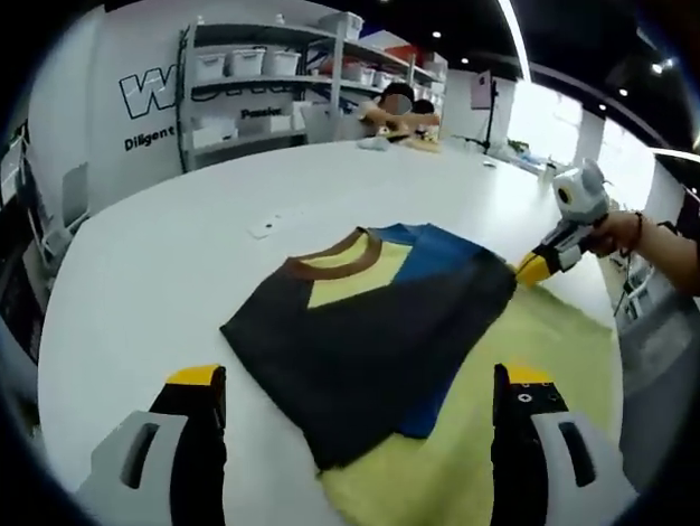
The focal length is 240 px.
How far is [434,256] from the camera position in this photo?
310 mm

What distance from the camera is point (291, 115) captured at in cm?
191.8

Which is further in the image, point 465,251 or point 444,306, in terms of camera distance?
point 465,251

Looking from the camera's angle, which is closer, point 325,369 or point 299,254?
point 325,369

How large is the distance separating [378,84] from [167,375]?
3.289 meters

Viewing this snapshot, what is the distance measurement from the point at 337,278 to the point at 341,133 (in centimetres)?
139.5

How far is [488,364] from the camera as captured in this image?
18.1 cm

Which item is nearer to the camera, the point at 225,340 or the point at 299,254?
the point at 225,340

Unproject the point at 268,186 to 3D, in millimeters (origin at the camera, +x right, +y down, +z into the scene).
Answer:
(-194, -182, 522)

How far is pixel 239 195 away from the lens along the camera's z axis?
477 millimetres

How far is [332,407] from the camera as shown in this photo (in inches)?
5.71

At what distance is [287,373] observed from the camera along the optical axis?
0.167 metres

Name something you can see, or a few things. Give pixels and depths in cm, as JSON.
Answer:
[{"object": "person", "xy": [399, 109], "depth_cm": 129.2}, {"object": "small white tag", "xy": [261, 228], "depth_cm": 35.7}, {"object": "white table", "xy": [160, 253], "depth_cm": 29.3}, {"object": "yellow-green template mat", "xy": [551, 343], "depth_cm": 19.3}, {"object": "garment", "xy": [360, 331], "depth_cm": 20.5}]

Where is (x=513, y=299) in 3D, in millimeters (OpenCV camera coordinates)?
(212, 47, 252)

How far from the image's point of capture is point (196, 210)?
415mm

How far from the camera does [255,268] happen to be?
279 millimetres

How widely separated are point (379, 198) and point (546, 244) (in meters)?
0.336

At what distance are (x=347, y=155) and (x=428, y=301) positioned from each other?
2.536 feet
